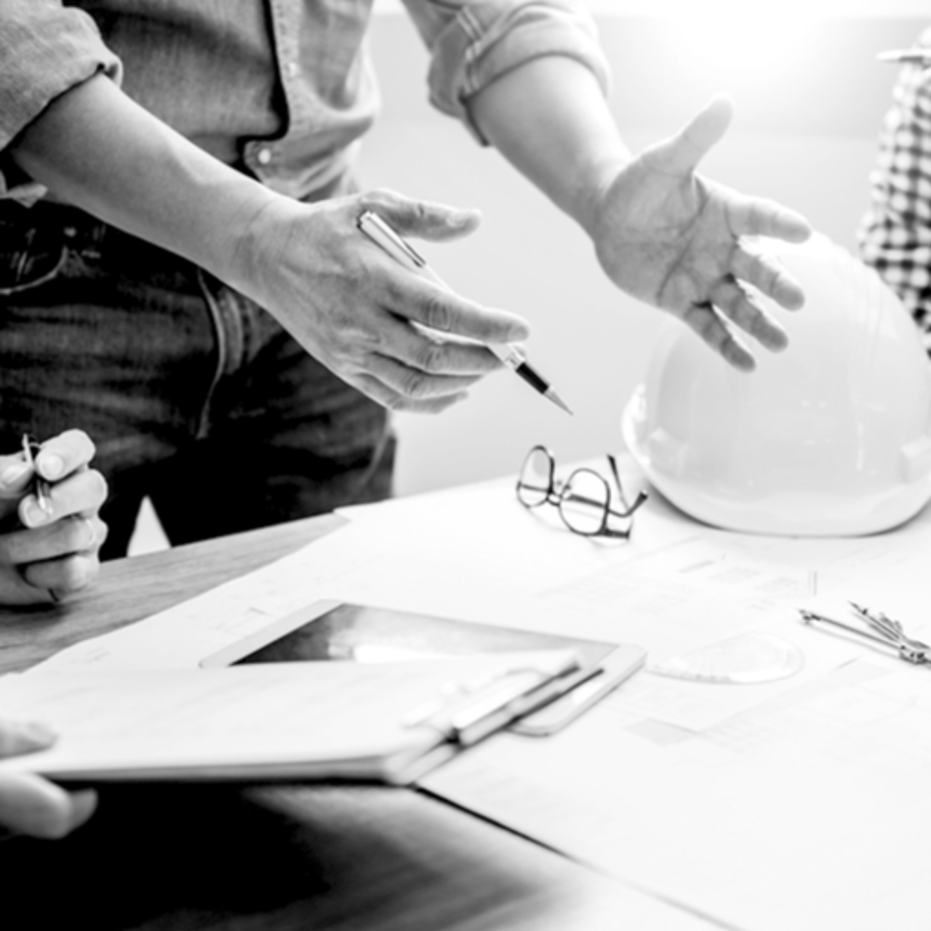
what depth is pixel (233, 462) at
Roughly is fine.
1.5 meters

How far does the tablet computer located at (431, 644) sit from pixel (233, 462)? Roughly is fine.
0.5 meters

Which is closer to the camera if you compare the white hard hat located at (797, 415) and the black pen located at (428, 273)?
the black pen

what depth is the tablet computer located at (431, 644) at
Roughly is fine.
1.0 meters

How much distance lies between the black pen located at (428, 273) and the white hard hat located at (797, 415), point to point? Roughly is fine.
0.3 meters

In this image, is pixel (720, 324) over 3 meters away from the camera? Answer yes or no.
no

